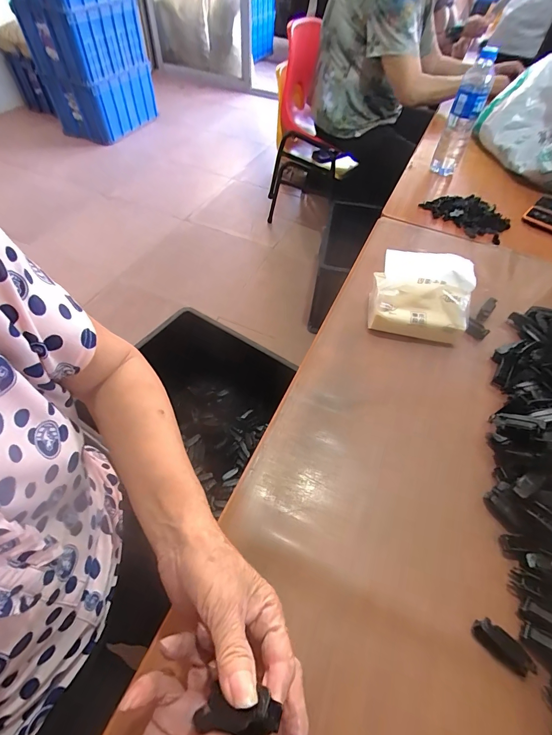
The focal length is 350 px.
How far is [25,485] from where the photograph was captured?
0.871 ft

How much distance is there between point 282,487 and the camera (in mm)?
396

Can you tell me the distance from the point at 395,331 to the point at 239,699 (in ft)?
1.533

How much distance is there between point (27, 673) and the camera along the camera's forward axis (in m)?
0.321

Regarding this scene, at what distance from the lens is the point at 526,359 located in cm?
50.1

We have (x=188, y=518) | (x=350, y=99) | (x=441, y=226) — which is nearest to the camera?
(x=188, y=518)

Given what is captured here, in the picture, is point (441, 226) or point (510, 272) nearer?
point (510, 272)

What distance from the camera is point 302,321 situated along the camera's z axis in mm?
1434

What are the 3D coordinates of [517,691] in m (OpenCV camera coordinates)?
(0.207, 0.279, 0.300)

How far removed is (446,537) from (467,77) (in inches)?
54.37

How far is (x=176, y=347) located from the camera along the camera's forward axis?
3.777ft

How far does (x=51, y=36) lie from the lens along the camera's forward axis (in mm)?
1917

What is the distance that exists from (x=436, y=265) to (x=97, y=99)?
2594 millimetres

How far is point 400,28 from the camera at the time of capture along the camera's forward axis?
1045mm

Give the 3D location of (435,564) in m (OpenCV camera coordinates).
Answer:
(0.164, 0.203, 0.360)

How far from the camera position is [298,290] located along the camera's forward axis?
5.102 ft

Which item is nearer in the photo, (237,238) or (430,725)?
(430,725)

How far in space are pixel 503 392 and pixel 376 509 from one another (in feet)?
0.865

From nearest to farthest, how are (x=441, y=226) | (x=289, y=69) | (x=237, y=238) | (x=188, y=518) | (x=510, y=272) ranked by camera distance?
(x=188, y=518) < (x=510, y=272) < (x=441, y=226) < (x=289, y=69) < (x=237, y=238)

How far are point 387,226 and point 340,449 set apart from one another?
21.25 inches

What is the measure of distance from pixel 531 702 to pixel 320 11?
174.8 cm

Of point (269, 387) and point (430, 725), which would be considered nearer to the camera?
point (430, 725)

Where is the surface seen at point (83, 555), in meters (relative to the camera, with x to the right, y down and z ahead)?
(-0.194, 0.189, 0.350)
